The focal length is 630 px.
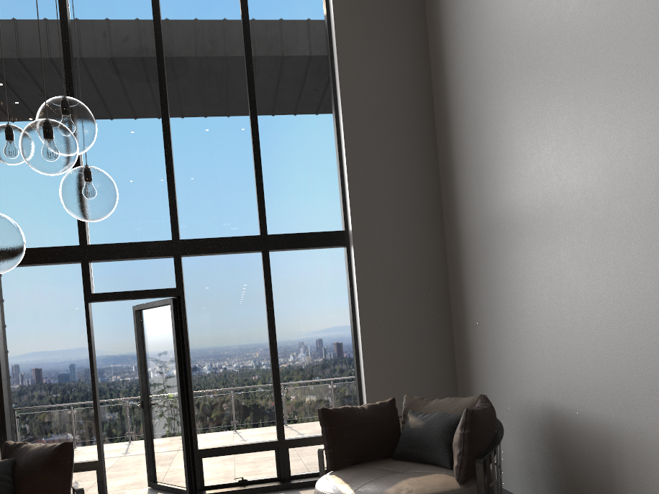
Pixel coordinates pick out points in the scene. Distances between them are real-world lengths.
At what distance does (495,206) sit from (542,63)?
120 centimetres

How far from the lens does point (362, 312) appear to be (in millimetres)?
6220

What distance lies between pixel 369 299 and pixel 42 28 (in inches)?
161

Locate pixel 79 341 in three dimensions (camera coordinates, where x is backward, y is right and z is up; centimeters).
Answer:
(-602, -241, -91)

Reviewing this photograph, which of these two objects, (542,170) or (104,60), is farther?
(104,60)

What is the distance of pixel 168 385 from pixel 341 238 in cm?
231

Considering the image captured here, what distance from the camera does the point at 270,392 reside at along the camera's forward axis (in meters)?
6.22

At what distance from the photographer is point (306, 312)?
252 inches

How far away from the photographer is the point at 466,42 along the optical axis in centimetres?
579

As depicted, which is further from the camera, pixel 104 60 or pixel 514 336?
pixel 104 60

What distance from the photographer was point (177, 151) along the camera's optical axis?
6.46 m

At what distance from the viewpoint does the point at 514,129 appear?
4908 millimetres

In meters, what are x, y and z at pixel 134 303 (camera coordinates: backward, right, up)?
(-23.09, -7.15, -2.09)

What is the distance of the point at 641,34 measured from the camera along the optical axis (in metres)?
3.47

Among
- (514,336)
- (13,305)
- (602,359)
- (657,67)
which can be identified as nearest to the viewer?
(657,67)

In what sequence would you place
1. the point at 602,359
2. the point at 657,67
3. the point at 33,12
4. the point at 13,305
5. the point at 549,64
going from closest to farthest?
the point at 657,67
the point at 602,359
the point at 549,64
the point at 13,305
the point at 33,12

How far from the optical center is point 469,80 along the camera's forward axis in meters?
5.74

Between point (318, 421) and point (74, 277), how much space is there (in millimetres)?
2765

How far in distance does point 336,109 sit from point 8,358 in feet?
13.2

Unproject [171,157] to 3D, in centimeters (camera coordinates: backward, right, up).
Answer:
(-633, -153, 85)

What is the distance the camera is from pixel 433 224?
6.48 m

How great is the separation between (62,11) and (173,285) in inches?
109

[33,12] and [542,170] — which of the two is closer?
[542,170]
